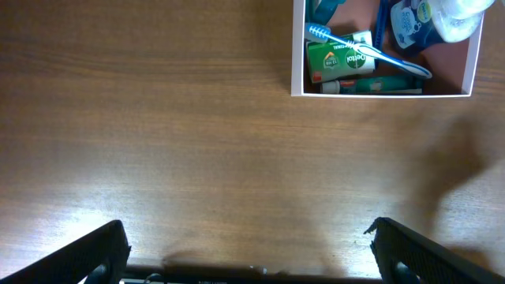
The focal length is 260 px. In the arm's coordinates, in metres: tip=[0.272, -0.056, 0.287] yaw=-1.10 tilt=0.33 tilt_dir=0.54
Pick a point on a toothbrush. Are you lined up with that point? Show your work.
Toothbrush: at (319, 35)
Going straight down, the gripper lands at: (257, 139)
Offset right in the picture ≈ 0.078 m
Offset up in the picture ≈ 0.141 m
Picture right, in the arm's axes = (cos(yaw), sin(yaw)) = (cos(-1.10), sin(-1.10)) = (0.454, -0.891)
Picture up, in the arm's axes = (-sin(yaw), cos(yaw)) = (0.891, 0.454)
Move = offset right * picture right + offset up * picture up = 0.078 * (0.454, -0.891) + 0.141 * (0.891, 0.454) = (0.161, -0.005) m
New position = tip + move = (0.272, -0.056) + (0.161, -0.005) = (0.433, -0.061) m
Length of the move = sqrt(0.161^2 + (-0.005)^2) = 0.161 m
Lined up (within 0.02 m)? 0.161 >= 0.02, so no
